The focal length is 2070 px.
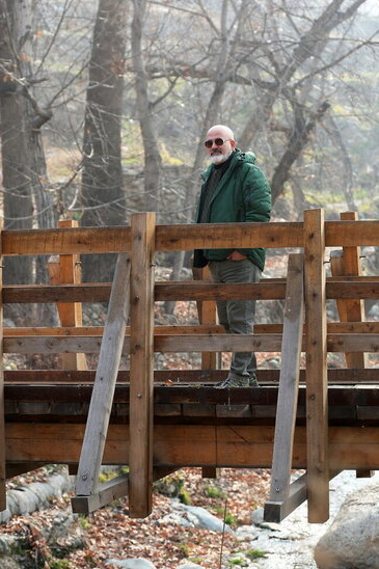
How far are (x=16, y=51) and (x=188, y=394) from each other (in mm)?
19201

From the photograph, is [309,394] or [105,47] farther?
[105,47]

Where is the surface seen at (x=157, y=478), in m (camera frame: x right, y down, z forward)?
(-0.23, 1.35, 14.47)

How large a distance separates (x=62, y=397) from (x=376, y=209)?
53378mm

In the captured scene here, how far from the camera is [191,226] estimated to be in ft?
44.1

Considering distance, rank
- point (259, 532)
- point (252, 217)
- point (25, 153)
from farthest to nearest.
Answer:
point (25, 153), point (259, 532), point (252, 217)

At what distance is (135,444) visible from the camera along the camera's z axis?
43.7 feet

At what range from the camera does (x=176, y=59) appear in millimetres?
41937

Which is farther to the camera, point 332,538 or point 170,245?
point 332,538

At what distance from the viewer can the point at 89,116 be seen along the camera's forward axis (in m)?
38.0

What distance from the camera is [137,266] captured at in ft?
43.7

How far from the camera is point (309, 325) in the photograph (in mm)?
12855

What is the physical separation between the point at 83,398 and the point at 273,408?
4.35 ft

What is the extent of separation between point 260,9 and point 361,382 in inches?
1009

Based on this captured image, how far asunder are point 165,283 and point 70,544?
11920 mm

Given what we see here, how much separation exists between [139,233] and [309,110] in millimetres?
26467

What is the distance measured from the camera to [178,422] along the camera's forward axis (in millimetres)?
13778

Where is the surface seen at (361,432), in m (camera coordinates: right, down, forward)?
(1.10, 0.95, 13.25)

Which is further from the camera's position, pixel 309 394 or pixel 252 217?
pixel 252 217

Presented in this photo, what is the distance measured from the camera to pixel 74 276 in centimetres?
1896

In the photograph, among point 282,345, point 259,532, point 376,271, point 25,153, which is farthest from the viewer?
point 376,271

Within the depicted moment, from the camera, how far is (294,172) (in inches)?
1651

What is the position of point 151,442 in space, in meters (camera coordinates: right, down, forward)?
(-0.25, 1.03, 13.46)
